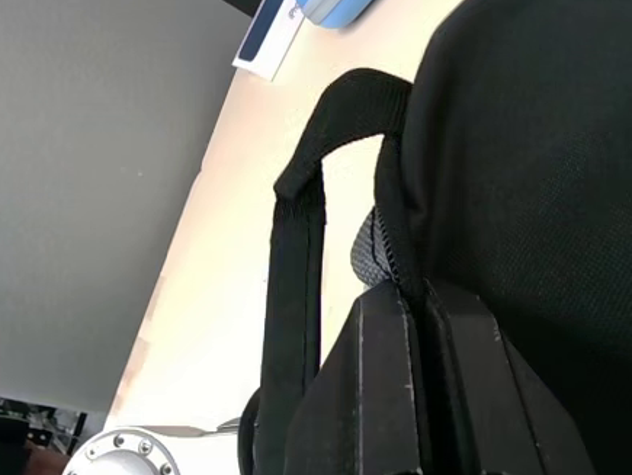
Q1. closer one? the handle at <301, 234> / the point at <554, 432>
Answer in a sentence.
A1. Comparing the handle at <301, 234> and the point at <554, 432>, the smaller distance from the camera belongs to the point at <554, 432>.

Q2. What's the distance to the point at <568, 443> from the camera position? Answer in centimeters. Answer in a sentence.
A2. In this image, the depth of the point at <568, 443> is roughly 6.0 centimeters.

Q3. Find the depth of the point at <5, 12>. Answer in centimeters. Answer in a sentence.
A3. In camera coordinates, the point at <5, 12> has a depth of 71.4 centimeters.

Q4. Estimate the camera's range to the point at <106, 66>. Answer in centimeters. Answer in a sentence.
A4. The point at <106, 66> appears at a camera distance of 76.5 centimeters.

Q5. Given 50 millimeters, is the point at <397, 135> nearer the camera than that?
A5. No.

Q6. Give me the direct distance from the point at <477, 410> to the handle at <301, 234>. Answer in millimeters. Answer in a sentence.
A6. The segment joining the point at <477, 410> and the handle at <301, 234> has a length of 64 millimeters.

